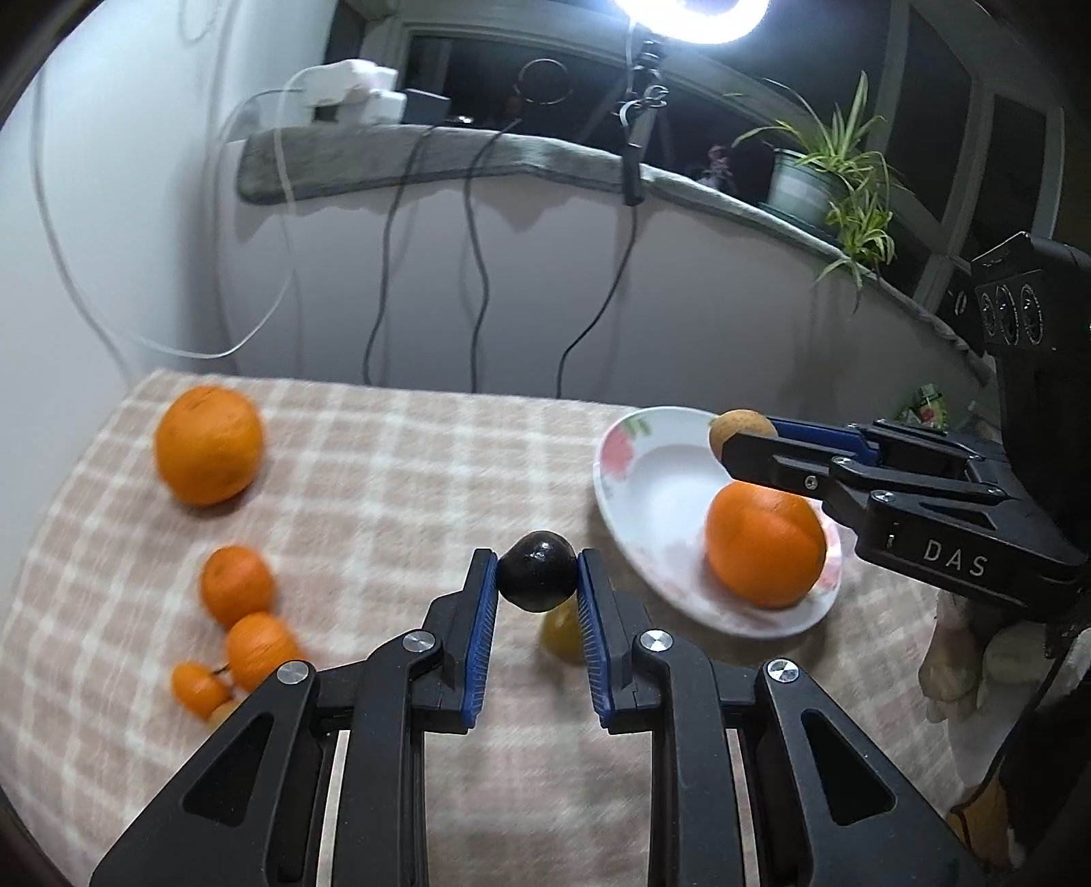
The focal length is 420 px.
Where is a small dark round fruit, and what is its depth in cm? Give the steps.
Location: (536, 574)
Opposite edges: (511, 601), (569, 543)
Apparent size = √((569 − 511)² + (601 − 543)²) = 82 px
Real size ≈ 2.3 cm
Depth = focal length × real size / apparent size = 420 × 2.3 / 82 = 11.8 cm
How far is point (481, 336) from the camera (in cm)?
47.9
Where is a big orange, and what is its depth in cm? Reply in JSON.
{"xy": [763, 537], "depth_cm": 18.3}
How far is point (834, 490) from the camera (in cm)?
10.6
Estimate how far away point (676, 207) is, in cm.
38.7
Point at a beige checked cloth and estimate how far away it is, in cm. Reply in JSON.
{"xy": [373, 503], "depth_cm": 22.2}
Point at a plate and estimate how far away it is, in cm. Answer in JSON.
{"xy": [656, 469], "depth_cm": 27.3}
